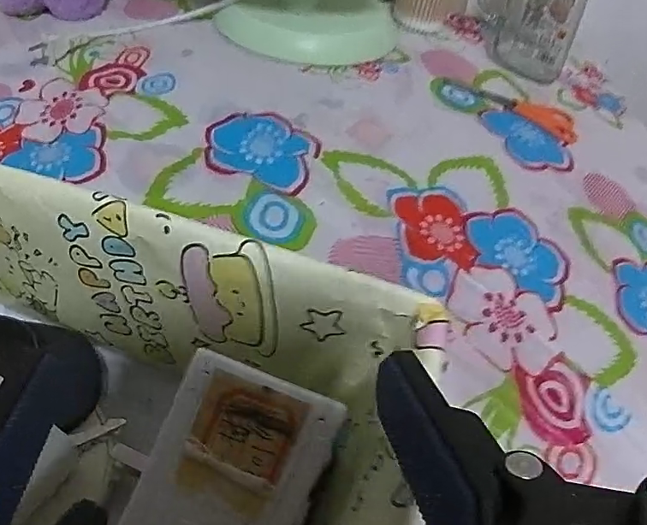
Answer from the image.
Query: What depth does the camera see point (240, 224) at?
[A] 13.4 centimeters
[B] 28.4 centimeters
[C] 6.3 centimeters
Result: B
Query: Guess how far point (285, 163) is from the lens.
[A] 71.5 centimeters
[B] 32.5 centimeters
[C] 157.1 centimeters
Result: B
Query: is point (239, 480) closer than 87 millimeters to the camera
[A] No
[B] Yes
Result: A
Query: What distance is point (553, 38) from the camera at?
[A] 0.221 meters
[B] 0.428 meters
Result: B
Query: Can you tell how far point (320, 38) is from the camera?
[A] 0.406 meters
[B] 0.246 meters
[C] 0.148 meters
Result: A
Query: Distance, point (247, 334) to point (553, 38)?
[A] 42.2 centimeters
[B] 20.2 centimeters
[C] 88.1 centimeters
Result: A
